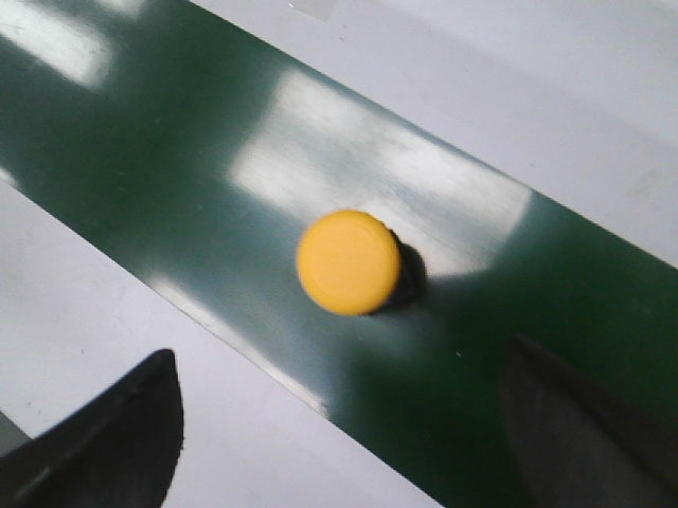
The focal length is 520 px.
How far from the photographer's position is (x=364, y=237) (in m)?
0.165

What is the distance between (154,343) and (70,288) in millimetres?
79

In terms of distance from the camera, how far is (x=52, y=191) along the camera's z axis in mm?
311

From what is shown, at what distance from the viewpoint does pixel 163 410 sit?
0.102 metres

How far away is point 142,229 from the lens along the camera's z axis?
0.956 feet

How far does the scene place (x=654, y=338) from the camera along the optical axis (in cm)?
23.0

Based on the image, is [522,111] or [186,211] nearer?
[186,211]

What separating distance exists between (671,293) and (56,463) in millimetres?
243

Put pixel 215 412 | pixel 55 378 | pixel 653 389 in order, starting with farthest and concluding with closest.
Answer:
pixel 55 378 → pixel 215 412 → pixel 653 389

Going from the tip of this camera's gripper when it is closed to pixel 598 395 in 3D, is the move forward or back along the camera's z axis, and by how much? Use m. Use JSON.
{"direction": "back", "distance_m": 0.028}

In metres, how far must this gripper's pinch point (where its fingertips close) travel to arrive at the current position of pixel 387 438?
0.150

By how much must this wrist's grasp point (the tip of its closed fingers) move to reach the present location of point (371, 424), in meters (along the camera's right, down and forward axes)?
(0.015, 0.057, 0.137)

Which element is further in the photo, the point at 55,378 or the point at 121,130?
the point at 55,378

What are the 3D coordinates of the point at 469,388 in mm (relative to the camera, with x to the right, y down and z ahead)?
(63, 69, 245)

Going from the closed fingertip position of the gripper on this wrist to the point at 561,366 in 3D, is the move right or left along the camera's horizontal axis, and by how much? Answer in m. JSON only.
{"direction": "right", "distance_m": 0.039}

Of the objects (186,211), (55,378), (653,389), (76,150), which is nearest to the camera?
(653,389)

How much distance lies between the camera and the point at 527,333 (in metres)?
0.242

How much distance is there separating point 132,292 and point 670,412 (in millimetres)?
323

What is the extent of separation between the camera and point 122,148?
0.992 ft

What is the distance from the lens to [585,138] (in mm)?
310

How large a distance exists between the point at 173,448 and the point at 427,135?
196 millimetres

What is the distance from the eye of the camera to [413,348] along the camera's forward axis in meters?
0.253

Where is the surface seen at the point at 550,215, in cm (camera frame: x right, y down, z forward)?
(10.0, -1.2, 24.3)

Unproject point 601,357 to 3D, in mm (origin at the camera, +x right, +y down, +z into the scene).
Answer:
(118, 51, 234)

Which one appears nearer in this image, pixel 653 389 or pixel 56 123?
pixel 653 389

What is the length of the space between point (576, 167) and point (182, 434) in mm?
278

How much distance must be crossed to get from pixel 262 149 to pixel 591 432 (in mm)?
229
